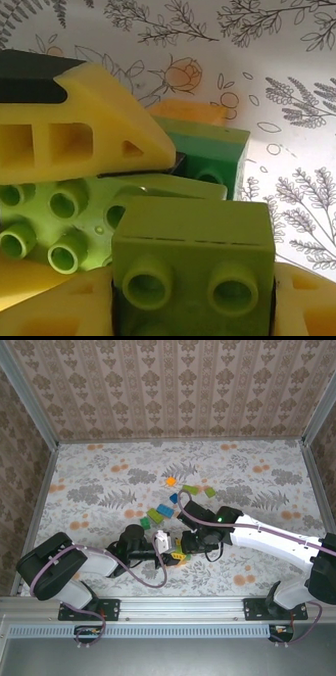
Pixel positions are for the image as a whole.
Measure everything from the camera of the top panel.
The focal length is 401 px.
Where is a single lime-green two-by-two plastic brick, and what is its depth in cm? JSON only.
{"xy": [189, 248], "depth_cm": 7.6}
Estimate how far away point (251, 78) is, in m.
0.190
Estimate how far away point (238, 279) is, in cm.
7.4
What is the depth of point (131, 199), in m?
0.091
